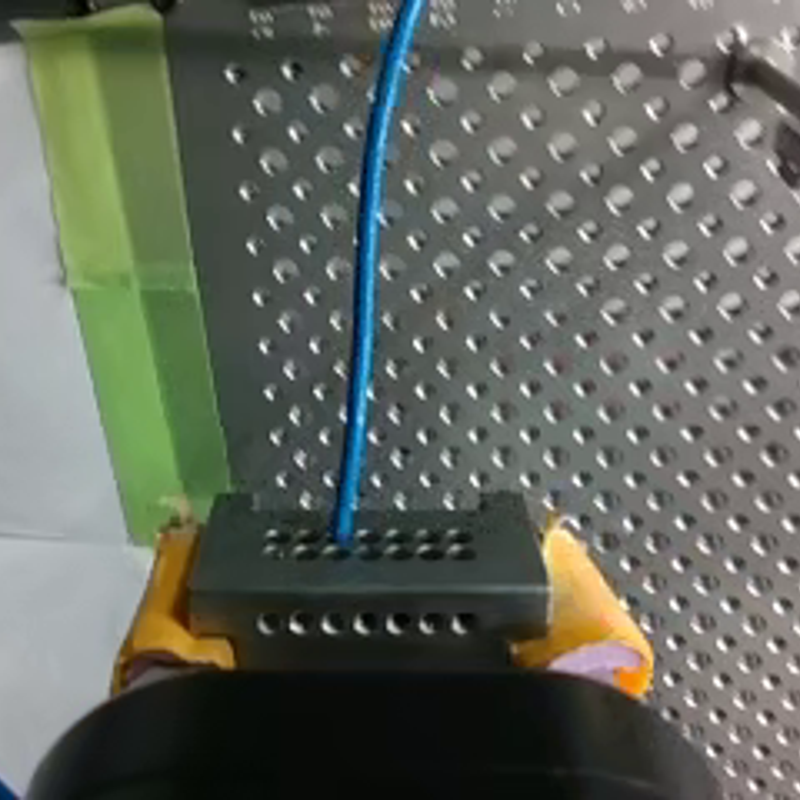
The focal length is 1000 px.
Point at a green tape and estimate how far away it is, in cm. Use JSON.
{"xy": [95, 58], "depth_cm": 34.8}
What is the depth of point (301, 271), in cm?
37.2
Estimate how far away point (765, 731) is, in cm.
44.1
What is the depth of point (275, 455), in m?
0.41
